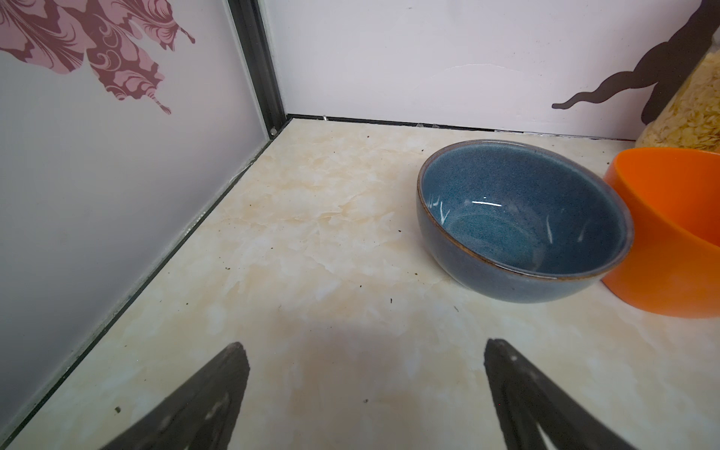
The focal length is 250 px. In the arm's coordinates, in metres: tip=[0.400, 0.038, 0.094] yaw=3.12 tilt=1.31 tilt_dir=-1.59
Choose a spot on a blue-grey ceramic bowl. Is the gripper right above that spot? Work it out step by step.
Blue-grey ceramic bowl: at (526, 225)
Spot straight below the gripper: (366, 415)
Offset right in the image: about 0.144 m
Offset up in the image: about 0.123 m
Image right, in the arm's axes = (cos(yaw), sin(yaw)) = (cos(3.12), sin(3.12)) = (-1.000, 0.022)
Image up, in the arm's axes = (-sin(yaw), cos(yaw)) = (-0.022, -1.000)
Move = offset right * image right + offset up * image up = 0.144 * (-1.000, 0.022) + 0.123 * (-0.022, -1.000) = (-0.147, -0.120) m
Target = tip + move = (0.400, 0.038) + (-0.147, -0.120) = (0.253, -0.082) m
Length of the move = sqrt((-0.147)^2 + (-0.120)^2) = 0.190 m
Lined up (within 0.02 m)? 0.190 >= 0.02, so no
